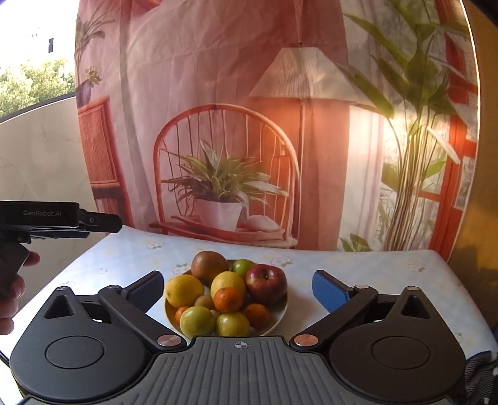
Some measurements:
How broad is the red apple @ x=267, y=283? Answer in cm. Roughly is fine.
My estimate is 6 centimetres.
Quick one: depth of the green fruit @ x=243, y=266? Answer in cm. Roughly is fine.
Around 40 centimetres.
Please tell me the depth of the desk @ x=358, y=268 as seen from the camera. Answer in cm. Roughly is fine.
Somewhere near 43 centimetres.
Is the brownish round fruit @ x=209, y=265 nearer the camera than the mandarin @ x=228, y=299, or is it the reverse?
The mandarin is nearer.
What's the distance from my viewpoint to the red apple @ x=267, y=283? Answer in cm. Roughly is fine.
Roughly 34 centimetres.
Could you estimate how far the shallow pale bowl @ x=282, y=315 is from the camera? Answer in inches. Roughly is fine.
The camera is 12 inches from the shallow pale bowl @ x=282, y=315.
